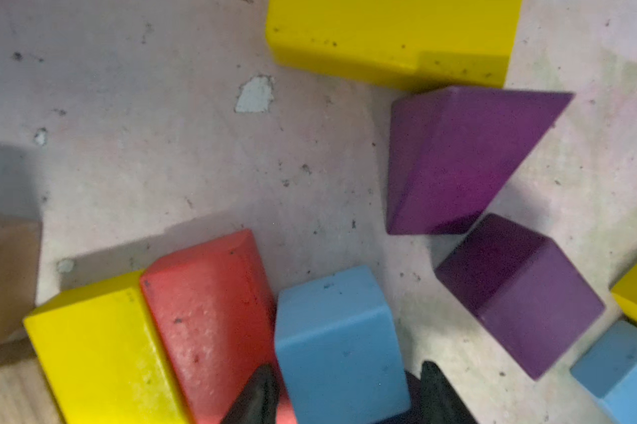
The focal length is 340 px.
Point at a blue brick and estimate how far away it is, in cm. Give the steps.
Pixel: (338, 349)
Opposite edges: (281, 371), (396, 336)
Size in pixels = sqrt((396 - 281)^2 + (371 - 336)^2) = 120 px
Real size ≈ 2.9 cm
Depth = focal length * real size / size in pixels = 340 * 2.9 / 120 = 8.2 cm
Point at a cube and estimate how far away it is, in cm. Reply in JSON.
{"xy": [394, 7], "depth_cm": 7.4}
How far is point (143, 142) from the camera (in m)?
0.094
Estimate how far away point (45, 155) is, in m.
0.090
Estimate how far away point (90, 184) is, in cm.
9.3
